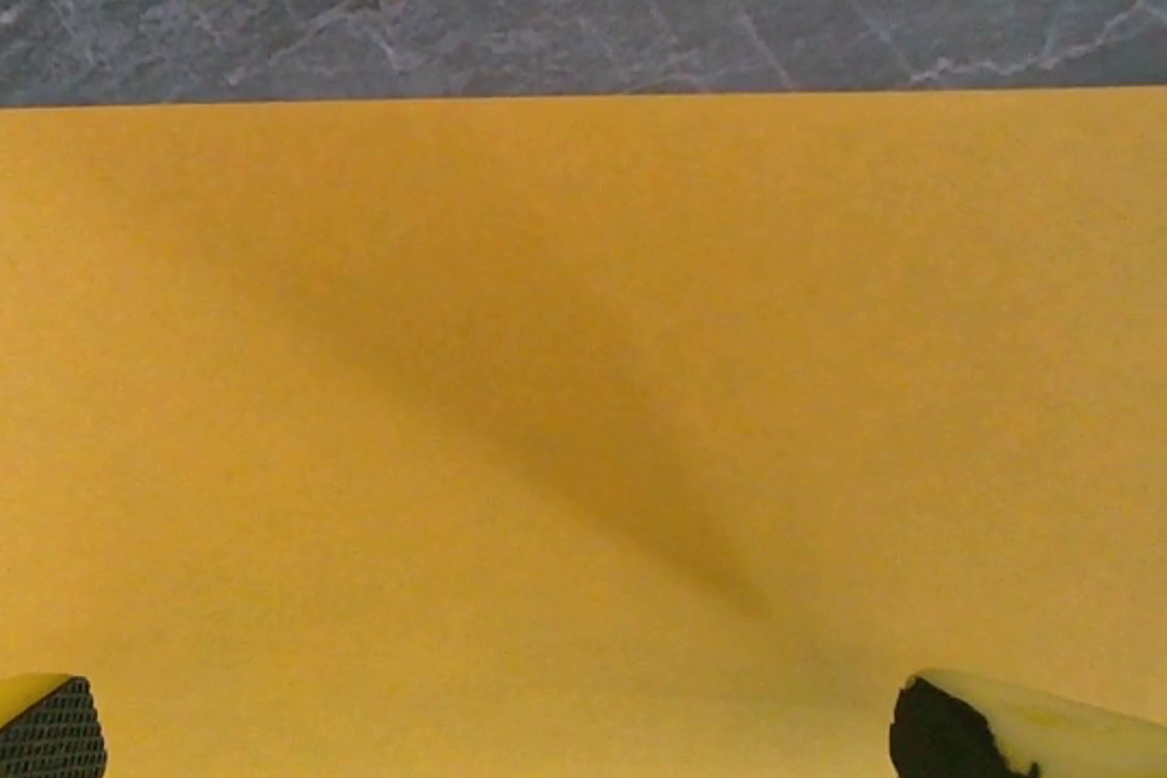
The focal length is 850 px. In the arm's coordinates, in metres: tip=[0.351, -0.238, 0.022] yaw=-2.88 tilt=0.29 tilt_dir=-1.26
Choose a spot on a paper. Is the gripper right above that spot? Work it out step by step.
Paper: at (496, 486)
Where the gripper would land: (476, 679)
Gap right in the image ≈ 0.003 m
Gap up in the image ≈ 0.023 m
Image right, in the arm's axes = (cos(yaw), sin(yaw)) = (cos(-2.88), sin(-2.88)) = (-0.966, -0.259)
Image up, in the arm's axes = (-sin(yaw), cos(yaw)) = (0.259, -0.966)
Move = gap right × image right + gap up × image up = 0.003 × (-0.966, -0.259) + 0.023 × (0.259, -0.966) = (0.003, -0.023) m
Target = tip + move = (0.351, -0.238) + (0.003, -0.023) = (0.354, -0.261) m
Length of the move = √(0.003² + (-0.023)²) = 0.023 m
Lined up (within 0.02 m)? 0.023 ≥ 0.02, so no
